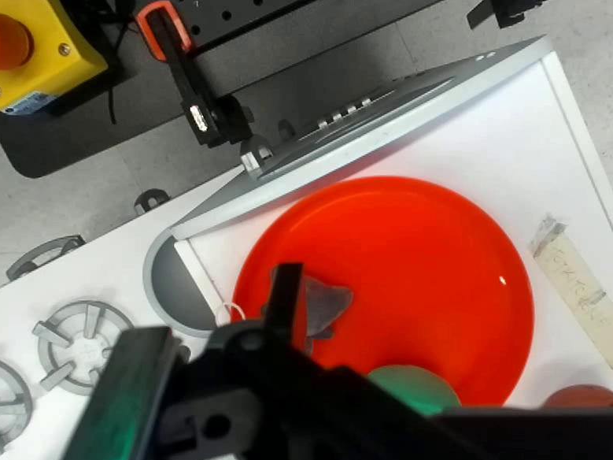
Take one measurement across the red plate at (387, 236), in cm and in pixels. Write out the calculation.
True size ≈ 17.3 cm
Edge pixels: (257, 241), (532, 317)
Apparent size = sqrt((532 - 257)^2 + (317 - 241)^2) = 285 px
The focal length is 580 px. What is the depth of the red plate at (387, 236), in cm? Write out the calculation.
Distance from the camera = focal length * true size / apparent size = 580 * 17.3 / 285 = 35.2 cm
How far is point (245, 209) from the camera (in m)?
0.308
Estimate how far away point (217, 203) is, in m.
0.334
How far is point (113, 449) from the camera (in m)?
0.086
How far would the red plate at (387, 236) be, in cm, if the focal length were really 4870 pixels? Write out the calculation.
Distance from the camera = focal length * true size / apparent size = 4870 * 17.3 / 285 = 295.6 cm
